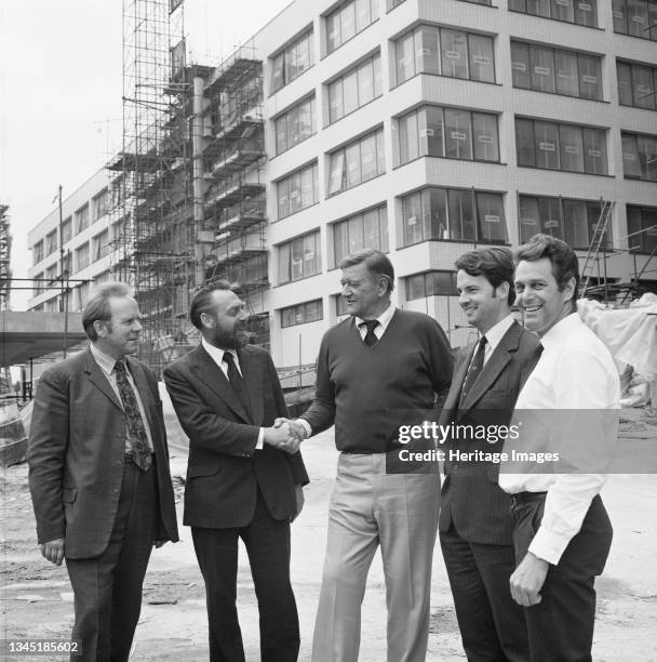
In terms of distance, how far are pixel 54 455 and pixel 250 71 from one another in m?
42.0

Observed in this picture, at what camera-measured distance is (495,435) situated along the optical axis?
347 centimetres

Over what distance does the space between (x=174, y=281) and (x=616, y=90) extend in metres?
25.5

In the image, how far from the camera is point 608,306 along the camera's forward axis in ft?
77.7

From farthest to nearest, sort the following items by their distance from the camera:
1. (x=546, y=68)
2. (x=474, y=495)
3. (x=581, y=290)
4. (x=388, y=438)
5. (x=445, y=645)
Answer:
(x=546, y=68), (x=581, y=290), (x=445, y=645), (x=388, y=438), (x=474, y=495)

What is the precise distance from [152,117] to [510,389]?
55058 mm

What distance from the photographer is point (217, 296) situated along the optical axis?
4.73 metres

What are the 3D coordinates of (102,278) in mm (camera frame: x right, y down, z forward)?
(-18162, -4205, 67875)

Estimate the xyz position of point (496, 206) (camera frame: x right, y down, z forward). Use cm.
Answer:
(675, -502, 3400)

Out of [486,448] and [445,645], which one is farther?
[445,645]

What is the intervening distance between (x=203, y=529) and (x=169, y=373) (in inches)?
33.8

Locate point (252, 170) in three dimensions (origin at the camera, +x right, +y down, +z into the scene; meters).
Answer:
(-3.97, -8.36, 44.09)

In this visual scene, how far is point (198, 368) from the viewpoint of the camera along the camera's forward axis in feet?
15.4

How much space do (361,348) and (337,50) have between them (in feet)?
117

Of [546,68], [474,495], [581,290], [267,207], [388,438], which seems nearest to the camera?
[474,495]

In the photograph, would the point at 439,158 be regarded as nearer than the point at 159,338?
Yes

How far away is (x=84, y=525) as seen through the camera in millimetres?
4109

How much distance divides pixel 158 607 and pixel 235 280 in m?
39.7

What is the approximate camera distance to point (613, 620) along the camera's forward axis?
5.82 meters

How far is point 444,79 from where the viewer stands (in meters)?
33.3

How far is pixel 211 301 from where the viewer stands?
4.72 m

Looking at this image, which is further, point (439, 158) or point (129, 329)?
point (439, 158)

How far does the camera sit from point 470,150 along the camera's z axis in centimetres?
3378
